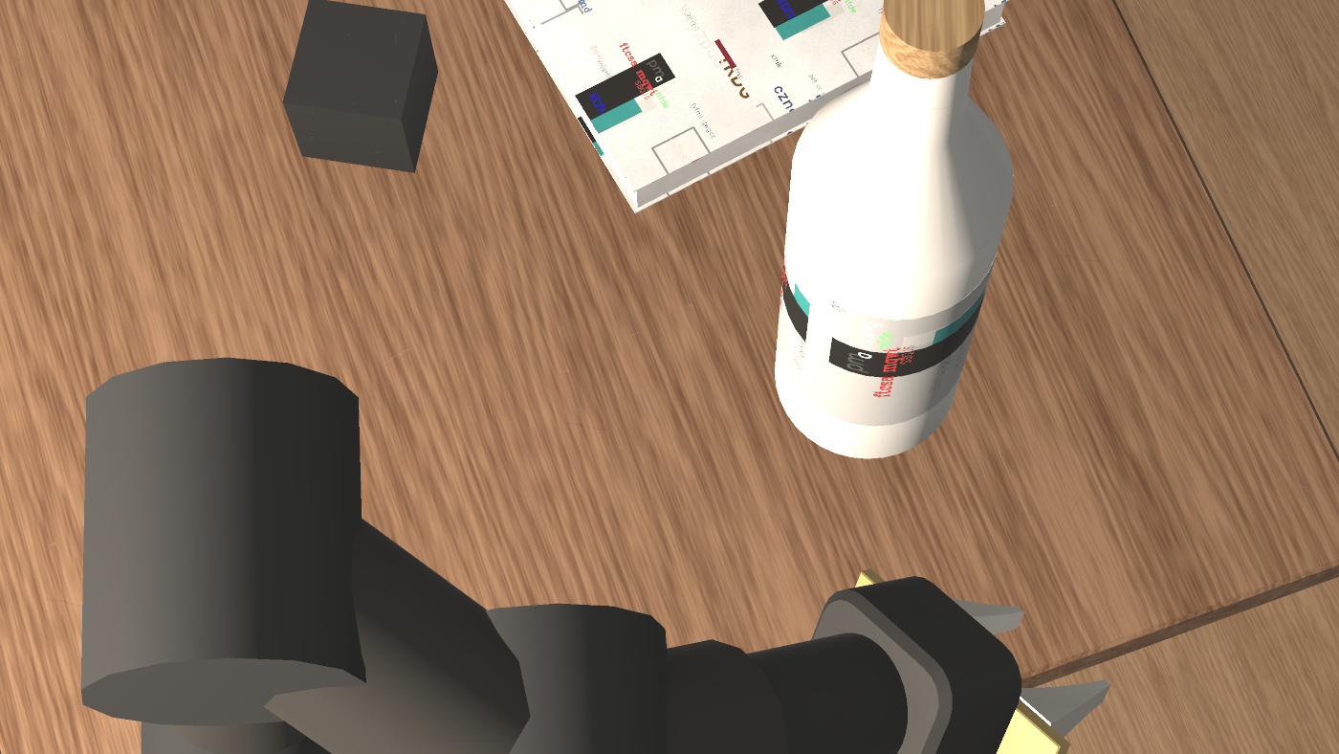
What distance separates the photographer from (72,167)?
100.3 cm

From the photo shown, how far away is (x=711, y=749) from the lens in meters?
0.68

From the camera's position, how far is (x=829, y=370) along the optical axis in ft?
2.87

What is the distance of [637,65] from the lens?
99.3 centimetres

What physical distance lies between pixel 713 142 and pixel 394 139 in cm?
13.4

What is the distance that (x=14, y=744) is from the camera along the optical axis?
91.3 centimetres

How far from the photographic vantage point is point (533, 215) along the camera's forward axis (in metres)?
0.99

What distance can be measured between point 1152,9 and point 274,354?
4.164ft

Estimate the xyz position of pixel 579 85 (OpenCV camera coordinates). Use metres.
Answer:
(-0.039, -0.124, 0.990)

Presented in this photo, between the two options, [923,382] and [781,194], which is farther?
[781,194]

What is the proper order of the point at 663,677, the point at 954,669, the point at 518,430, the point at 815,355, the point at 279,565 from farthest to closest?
the point at 518,430
the point at 815,355
the point at 954,669
the point at 663,677
the point at 279,565

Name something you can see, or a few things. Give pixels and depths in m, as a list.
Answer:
- cube (362,85): 0.960 m

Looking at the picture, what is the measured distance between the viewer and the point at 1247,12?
2046 mm

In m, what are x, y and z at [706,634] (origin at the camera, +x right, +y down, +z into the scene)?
(0.015, 0.103, 0.926)

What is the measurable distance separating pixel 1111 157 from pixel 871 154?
0.28 m

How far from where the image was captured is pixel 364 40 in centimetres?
96.7

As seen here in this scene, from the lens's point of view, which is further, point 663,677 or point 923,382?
point 923,382

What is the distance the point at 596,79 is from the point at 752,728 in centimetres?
38.5
